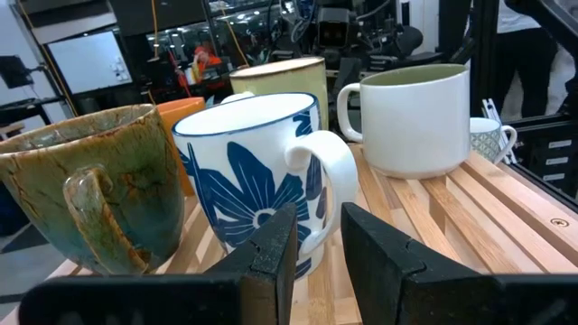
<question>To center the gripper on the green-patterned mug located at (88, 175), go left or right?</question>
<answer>left</answer>
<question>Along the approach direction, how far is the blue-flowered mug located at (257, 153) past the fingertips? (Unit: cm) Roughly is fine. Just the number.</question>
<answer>4</answer>
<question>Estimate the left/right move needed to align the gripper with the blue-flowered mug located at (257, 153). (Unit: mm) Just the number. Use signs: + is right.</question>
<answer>-26</answer>
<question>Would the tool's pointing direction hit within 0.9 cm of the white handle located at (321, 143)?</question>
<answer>no</answer>
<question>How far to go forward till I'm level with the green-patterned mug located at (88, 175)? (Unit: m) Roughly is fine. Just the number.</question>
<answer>0.04</answer>
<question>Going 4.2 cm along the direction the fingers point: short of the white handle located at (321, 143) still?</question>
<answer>no</answer>
